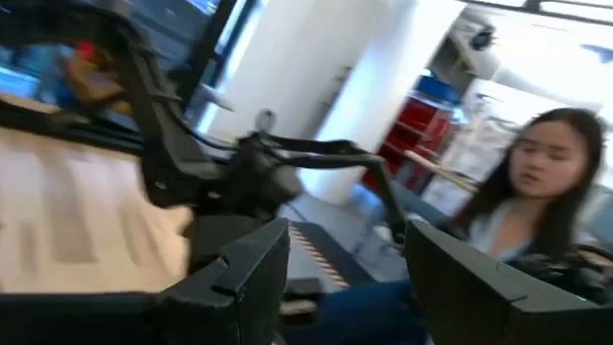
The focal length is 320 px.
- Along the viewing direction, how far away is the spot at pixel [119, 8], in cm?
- about 37.2 cm
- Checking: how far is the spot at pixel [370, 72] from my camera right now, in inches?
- about 104.4 in
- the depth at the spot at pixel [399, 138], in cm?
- about 320.1 cm
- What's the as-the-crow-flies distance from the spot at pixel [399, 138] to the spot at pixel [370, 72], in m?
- about 0.838 m
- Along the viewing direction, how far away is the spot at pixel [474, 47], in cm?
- about 317.7 cm
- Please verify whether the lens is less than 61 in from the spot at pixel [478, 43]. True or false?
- false
